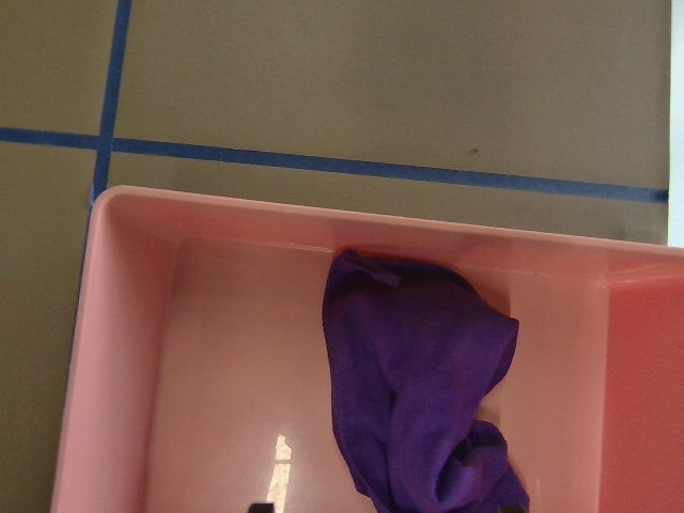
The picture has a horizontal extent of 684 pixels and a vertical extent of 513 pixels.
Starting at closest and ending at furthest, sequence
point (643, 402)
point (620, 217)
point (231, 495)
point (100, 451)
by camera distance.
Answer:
point (100, 451) → point (643, 402) → point (231, 495) → point (620, 217)

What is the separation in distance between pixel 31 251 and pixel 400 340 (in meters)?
0.259

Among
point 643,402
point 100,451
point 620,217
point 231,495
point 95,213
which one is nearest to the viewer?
point 95,213

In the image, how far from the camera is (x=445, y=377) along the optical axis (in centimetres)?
29.0

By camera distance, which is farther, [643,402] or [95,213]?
[643,402]

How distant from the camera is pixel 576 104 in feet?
1.188

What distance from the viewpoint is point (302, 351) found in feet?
1.110

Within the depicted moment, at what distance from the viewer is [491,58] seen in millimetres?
363

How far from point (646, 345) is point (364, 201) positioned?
0.204m

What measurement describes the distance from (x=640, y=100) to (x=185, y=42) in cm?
33.6

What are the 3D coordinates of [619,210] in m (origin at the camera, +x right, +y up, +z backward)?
(0.199, 0.032, -0.356)

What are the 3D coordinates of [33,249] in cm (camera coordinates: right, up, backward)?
(-21.4, 0.4, -34.1)

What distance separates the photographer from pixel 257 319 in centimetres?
33.9

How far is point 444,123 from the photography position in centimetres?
35.7

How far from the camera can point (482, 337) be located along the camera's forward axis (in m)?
0.295

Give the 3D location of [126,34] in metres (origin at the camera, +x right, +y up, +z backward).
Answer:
(-0.156, 0.159, -0.356)

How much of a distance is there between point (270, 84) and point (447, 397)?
244 mm

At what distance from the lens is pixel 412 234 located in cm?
26.6

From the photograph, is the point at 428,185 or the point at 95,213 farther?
the point at 428,185

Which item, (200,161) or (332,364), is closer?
(332,364)

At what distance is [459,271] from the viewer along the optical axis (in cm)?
34.5

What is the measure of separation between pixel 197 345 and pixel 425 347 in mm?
154

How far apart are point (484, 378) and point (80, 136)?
31.7 cm
